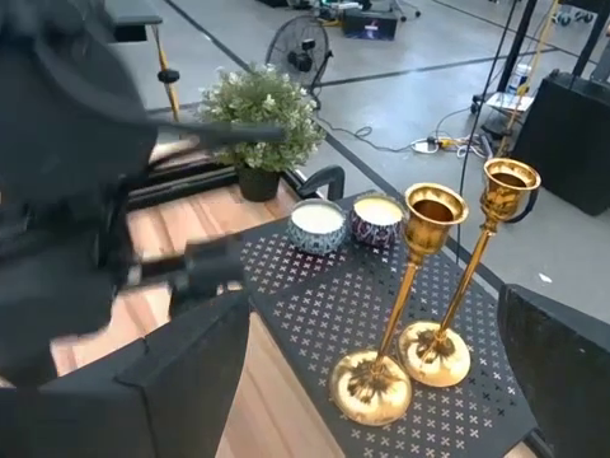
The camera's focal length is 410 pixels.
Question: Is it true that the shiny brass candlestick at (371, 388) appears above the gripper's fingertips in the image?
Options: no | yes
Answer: no

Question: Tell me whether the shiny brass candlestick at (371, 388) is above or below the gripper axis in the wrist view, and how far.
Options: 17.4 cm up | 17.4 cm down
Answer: 17.4 cm down

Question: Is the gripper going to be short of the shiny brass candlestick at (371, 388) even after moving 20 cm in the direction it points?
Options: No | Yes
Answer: No

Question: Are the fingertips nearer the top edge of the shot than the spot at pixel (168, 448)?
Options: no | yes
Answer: yes

